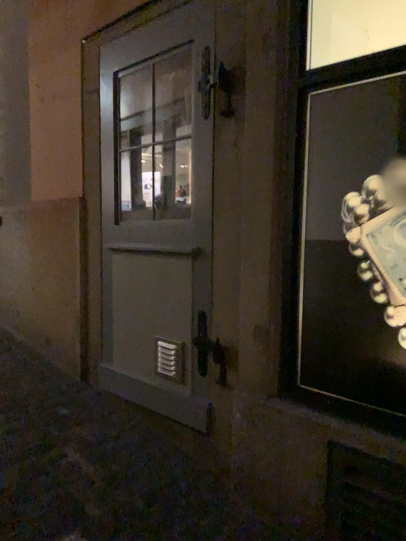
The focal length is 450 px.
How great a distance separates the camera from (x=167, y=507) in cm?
173

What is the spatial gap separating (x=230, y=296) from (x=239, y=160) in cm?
56

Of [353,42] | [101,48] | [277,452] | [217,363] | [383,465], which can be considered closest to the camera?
[383,465]

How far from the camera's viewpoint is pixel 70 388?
2574 millimetres

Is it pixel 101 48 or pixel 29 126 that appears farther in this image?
pixel 29 126

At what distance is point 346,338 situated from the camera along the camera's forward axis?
422cm

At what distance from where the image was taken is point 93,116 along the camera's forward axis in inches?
101

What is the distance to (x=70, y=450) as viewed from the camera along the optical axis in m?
2.02

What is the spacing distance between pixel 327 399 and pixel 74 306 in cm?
170

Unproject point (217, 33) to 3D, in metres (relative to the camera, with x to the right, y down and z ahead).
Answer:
(0.06, -0.95, 1.86)

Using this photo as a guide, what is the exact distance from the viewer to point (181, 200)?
2166 millimetres

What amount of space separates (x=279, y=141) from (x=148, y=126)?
90 centimetres

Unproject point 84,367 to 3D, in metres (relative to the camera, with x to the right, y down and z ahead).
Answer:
(-0.70, 0.62, 2.70)

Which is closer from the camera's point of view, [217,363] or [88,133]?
[217,363]

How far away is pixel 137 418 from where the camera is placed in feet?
7.62

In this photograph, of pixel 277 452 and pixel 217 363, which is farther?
pixel 217 363

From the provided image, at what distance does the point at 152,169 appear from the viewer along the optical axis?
2.29m

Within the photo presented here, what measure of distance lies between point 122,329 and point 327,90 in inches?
60.9

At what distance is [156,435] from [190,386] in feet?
1.08

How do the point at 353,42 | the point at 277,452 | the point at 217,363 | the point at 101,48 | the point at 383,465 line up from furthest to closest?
the point at 101,48, the point at 353,42, the point at 217,363, the point at 277,452, the point at 383,465

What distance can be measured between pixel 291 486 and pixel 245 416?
11.7 inches

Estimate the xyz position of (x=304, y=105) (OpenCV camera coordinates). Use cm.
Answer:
(38, -59, 166)

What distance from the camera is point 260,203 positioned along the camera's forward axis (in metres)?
1.73
